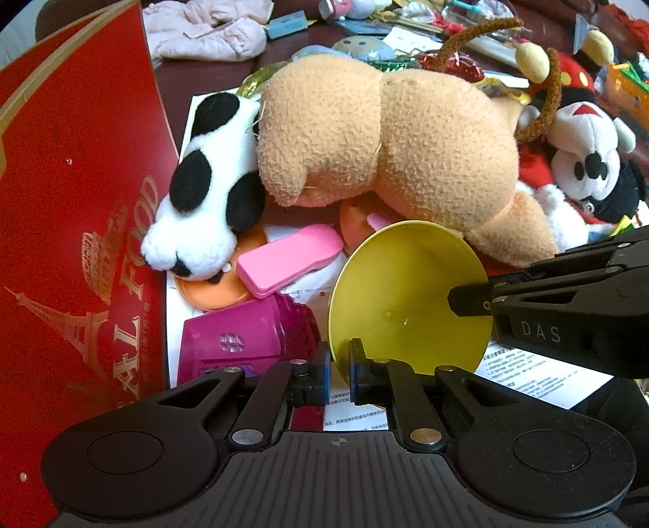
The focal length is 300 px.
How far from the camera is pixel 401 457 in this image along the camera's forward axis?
52 mm

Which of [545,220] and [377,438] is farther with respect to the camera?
[545,220]

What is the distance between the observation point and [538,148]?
0.220 metres

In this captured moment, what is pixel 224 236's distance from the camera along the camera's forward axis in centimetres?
20.9

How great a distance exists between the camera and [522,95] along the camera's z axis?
0.738ft

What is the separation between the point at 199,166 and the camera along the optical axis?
19.1 cm

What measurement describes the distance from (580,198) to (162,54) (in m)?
0.833

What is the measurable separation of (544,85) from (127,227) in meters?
0.390

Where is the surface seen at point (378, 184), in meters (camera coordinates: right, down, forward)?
(0.028, -0.058, 0.188)

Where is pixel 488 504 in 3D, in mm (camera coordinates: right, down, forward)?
(28, 42, 37)

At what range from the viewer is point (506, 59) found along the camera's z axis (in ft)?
1.878

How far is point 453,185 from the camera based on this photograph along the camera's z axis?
0.517 ft

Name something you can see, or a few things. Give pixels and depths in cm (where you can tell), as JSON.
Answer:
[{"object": "red box lid", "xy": [77, 228]}, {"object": "tan plush", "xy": [385, 138], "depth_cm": 16.2}, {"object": "panda plush", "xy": [211, 183], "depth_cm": 19.7}, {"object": "magenta toy house", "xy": [243, 341], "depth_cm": 20.9}, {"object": "yellow bowl", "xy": [410, 297], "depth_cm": 17.6}]

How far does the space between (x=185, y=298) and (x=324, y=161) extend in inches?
6.30

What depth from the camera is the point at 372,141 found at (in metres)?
0.164

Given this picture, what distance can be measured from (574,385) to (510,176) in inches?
8.57

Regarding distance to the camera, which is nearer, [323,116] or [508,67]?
[323,116]

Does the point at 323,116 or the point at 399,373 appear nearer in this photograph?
the point at 399,373
